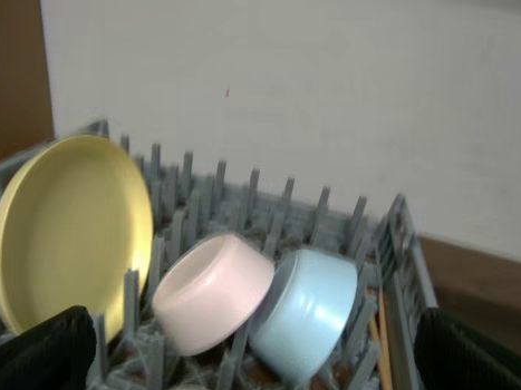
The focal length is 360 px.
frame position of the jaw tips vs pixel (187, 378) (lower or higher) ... Higher.
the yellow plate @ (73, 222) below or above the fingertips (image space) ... Above.
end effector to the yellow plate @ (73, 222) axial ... 7.8 in.
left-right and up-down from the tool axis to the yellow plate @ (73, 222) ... 6.0 in left / 3.2 in down.
